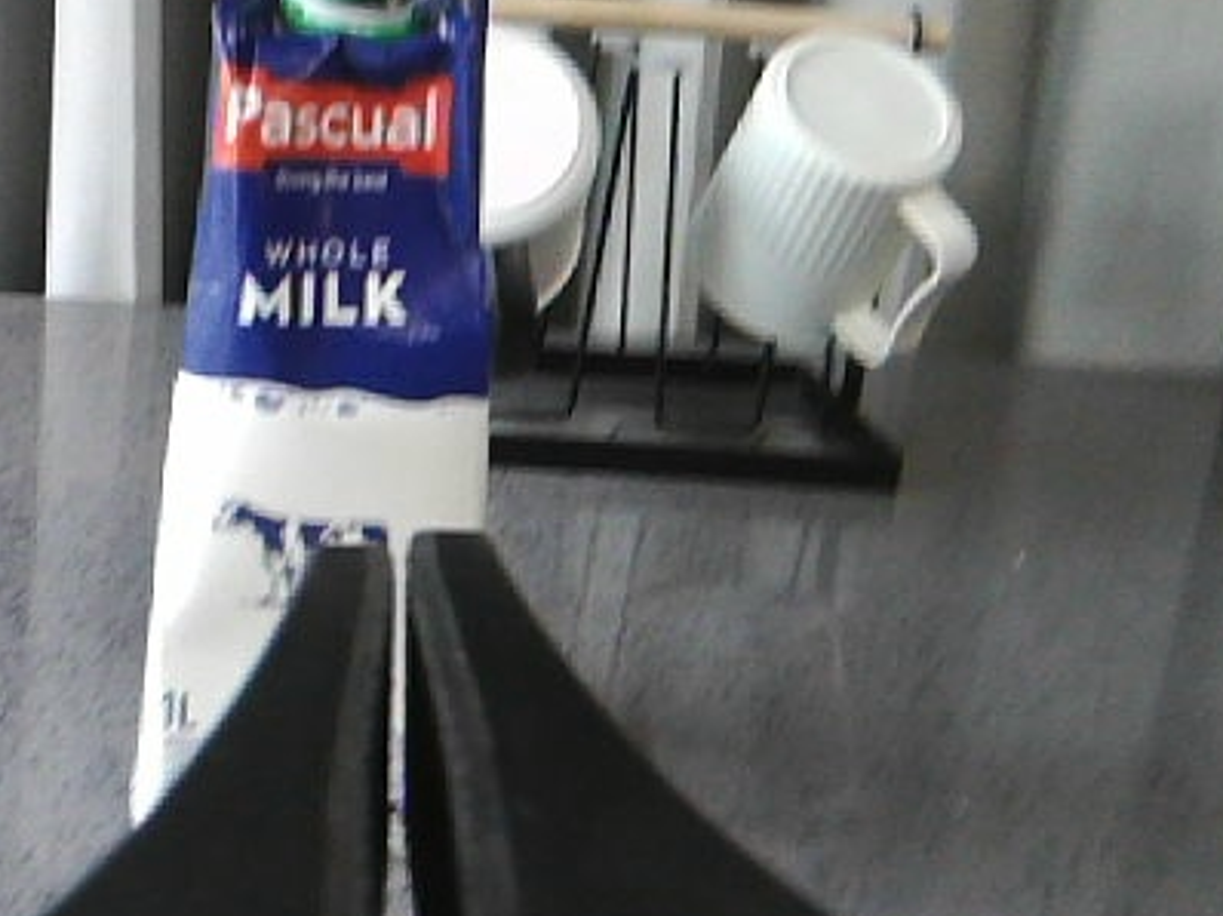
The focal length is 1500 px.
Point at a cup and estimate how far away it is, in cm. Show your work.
Location: (821, 198)
Opposite edges: (779, 345), (920, 62)
Size in pixels = √((920 − 779)² + (345 − 62)²) = 316 px
Physical size ≈ 12.3 cm
Depth = focal length × physical size / size in pixels = 1500 × 12.3 / 316 = 58.4 cm
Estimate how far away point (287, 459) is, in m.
0.316
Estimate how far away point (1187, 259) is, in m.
0.810
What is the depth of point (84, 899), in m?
0.068
